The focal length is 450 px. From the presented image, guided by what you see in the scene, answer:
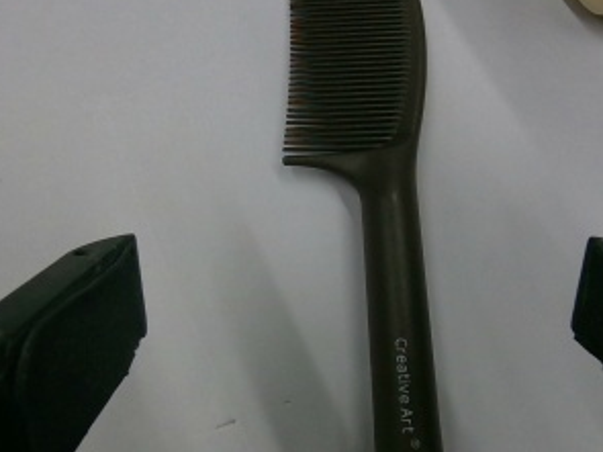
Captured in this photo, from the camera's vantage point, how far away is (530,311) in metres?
0.14

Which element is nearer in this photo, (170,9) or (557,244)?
(557,244)

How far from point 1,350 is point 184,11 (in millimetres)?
158

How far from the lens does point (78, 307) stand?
0.219 feet

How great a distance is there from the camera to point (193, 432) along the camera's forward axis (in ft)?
0.45

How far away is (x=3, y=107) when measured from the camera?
6.50 inches

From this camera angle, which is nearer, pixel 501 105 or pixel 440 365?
pixel 440 365

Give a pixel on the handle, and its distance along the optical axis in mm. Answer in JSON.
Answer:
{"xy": [399, 285], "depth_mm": 130}

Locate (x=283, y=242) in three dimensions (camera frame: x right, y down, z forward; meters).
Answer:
(-0.006, 0.006, 0.151)

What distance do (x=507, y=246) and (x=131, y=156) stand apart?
0.445 ft

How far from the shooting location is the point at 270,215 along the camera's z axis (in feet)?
0.51

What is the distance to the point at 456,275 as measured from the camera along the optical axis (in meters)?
0.15

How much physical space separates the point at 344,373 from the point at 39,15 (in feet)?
0.58

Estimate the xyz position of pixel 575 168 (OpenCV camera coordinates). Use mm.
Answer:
(100, -21, 157)

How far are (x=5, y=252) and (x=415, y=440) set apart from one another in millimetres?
141

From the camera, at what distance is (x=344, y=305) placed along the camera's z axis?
0.478 ft

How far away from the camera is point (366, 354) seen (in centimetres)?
14.2
